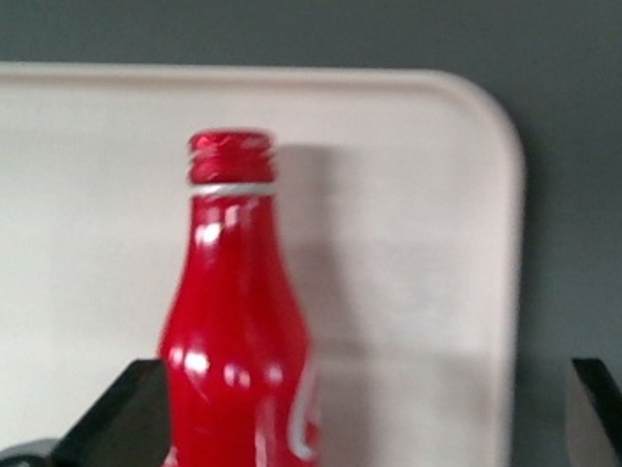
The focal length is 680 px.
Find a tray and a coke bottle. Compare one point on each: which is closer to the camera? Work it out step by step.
Tray: at (413, 244), depth ~ 25.1 cm
Coke bottle: at (238, 369), depth ~ 20.0 cm
Comparison: 20.0 < 25.1
Answer: coke bottle
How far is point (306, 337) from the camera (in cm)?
22.3
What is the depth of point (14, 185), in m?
0.292
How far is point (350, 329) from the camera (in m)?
0.253
